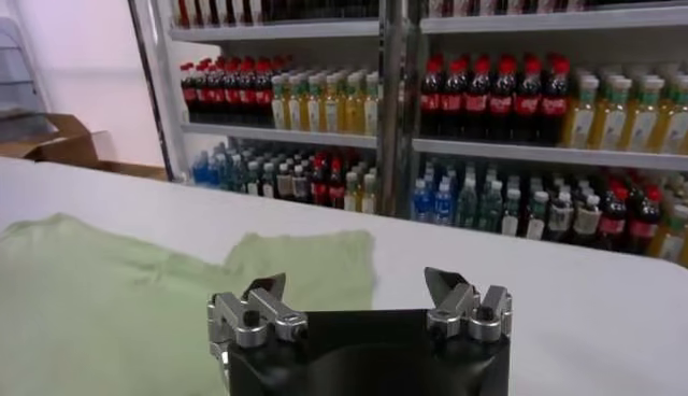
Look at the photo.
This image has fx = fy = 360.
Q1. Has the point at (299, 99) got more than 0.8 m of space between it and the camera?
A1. yes

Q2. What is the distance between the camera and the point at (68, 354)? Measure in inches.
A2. Estimated at 12.0 in.

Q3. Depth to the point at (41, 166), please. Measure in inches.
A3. Approximately 30.8 in.

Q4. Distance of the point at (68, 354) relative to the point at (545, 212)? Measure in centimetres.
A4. About 118.4 cm.

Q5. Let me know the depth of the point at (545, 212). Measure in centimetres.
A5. The depth is 111.2 cm.

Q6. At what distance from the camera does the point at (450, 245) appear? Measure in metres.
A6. Approximately 0.450 m.

